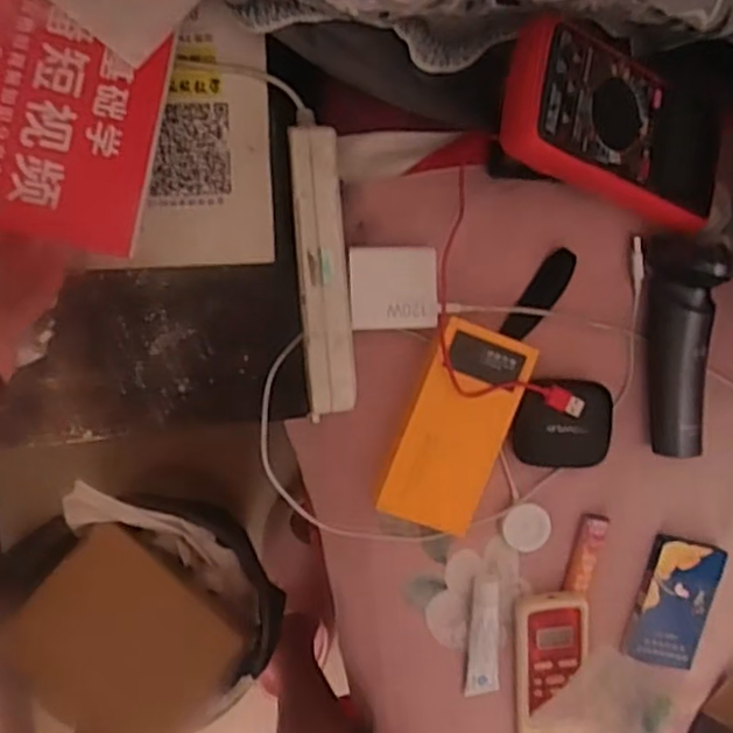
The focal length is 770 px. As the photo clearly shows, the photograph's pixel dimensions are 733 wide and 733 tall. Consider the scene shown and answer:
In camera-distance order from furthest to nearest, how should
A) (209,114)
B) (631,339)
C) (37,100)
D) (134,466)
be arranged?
(134,466), (631,339), (209,114), (37,100)

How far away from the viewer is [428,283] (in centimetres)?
52.2

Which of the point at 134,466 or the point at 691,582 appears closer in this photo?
the point at 691,582

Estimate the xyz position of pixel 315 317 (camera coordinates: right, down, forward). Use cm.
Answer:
(-3.3, -3.2, 49.8)

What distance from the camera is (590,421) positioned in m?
0.547

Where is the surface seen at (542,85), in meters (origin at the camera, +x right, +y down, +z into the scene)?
(0.103, -0.165, 0.447)

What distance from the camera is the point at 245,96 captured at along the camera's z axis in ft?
1.686

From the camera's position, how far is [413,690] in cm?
59.3

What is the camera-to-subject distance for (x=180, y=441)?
102.7 cm

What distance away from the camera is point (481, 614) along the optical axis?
57.5 cm

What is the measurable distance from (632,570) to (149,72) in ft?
1.635

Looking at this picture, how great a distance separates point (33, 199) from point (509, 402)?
0.337m

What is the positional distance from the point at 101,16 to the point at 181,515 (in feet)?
1.600

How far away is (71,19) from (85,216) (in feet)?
0.394

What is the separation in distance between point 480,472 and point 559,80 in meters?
0.264

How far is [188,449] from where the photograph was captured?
102.7cm

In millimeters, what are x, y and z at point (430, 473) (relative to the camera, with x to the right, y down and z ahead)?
(45, 75, 537)

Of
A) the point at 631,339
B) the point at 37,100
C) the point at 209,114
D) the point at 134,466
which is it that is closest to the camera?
the point at 37,100

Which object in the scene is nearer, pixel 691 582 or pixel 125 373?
pixel 125 373

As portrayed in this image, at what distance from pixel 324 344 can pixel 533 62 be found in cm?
21.3

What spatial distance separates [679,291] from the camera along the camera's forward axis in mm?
546

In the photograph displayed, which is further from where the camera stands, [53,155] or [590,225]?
[590,225]

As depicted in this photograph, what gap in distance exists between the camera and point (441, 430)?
53.2cm
